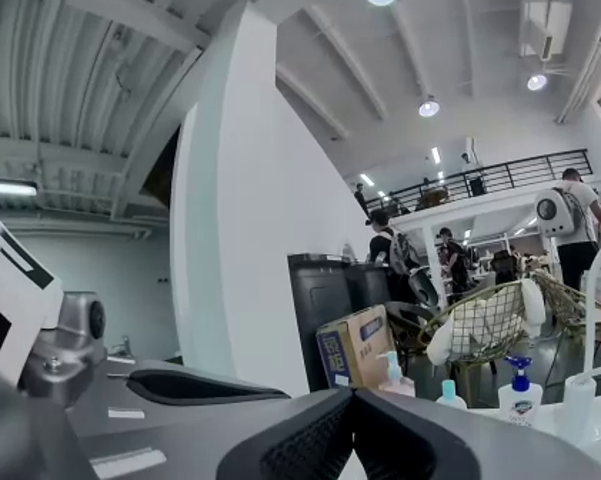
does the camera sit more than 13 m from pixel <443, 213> no
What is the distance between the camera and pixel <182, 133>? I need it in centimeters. 172.9 cm
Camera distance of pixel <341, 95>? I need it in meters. 5.962 m
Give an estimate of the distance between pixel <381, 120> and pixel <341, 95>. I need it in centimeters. 147.7 cm
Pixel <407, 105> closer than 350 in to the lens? yes
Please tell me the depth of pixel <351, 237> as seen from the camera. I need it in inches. 140.2 in
